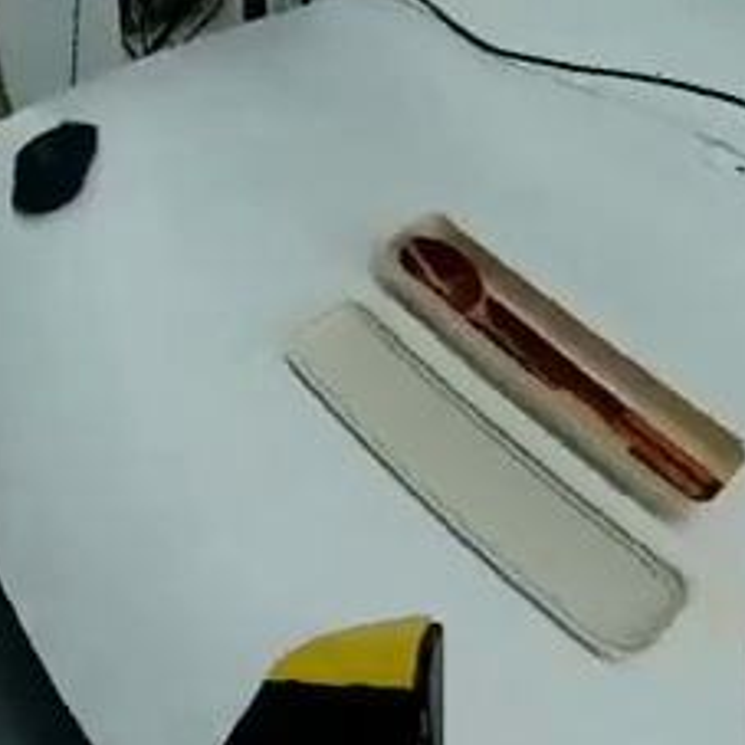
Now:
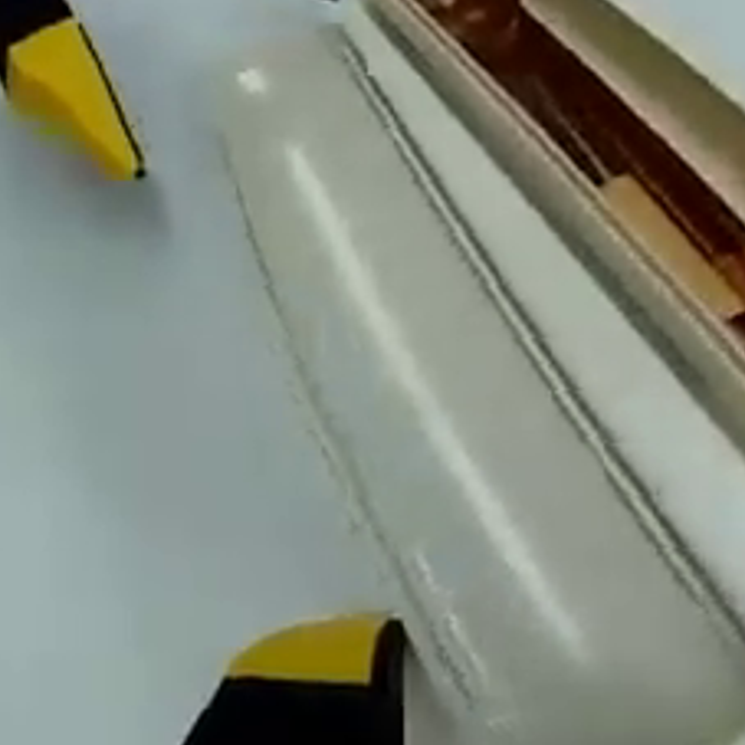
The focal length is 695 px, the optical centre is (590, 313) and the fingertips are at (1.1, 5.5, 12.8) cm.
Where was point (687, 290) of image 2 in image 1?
[602, 438]
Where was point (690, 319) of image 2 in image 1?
[609, 452]
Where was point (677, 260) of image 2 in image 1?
[597, 426]
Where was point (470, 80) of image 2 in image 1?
[468, 338]
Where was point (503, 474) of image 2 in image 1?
[540, 530]
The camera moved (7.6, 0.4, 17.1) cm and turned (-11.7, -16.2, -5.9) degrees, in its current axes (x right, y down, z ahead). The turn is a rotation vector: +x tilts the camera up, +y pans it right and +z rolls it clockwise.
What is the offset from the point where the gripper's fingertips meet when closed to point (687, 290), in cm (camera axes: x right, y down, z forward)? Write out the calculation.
In image 1: (602, 438)
Lens distortion: small
Corrected for the turn = (602, 438) rotated by (11.7, 16.2, 5.9) degrees = (797, 307)
Shift in x = 797 - 687 = 110 px
Pixels from centre = 797 - 590 = 207 px
Depth = (focal length × move right - pixels from centre × move ahead) / shift = (695 × 7.6 - 207 × 17.1) / 110 = (5282 - 3539.7) / 110 = 1742.3 / 110 = 15.8 cm
Right of the camera = (x - centre x) × depth / focal length = (687 - 590) × 15.8 / 695 = 2.2 cm
Down from the camera = (y - centre y) × depth / focal length = (290 - 313) × 15.8 / 695 = -0.5 cm
Offset = (right, down, depth) - fingertips = (2.2, -0.5, 15.8) - (1.1, 5.5, 12.8) = (1.1, -6.0, 3.0) cm
Between the fingers? no
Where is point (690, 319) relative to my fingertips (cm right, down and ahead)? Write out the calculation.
In image 1: (609, 452)
Lens distortion: small
Corrected for the turn = (609, 452) rotated by (11.7, 16.2, 5.9) degrees = (803, 322)
Shift in x = 803 - 690 = 113 px
Pixels from centre = 803 - 590 = 213 px
Depth = (focal length × move right - pixels from centre × move ahead) / shift = (695 × 7.6 - 213 × 17.1) / 113 = (5282 - 3642.3) / 113 = 1639.7 / 113 = 14.5 cm
Right of the camera = (x - centre x) × depth / focal length = (690 - 590) × 14.5 / 695 = 2.1 cm
Down from the camera = (y - centre y) × depth / focal length = (319 - 313) × 14.5 / 695 = 0.1 cm
Offset = (right, down, depth) - fingertips = (2.1, 0.1, 14.5) - (1.1, 5.5, 12.8) = (1.0, -5.4, 1.7) cm
Between the fingers? no
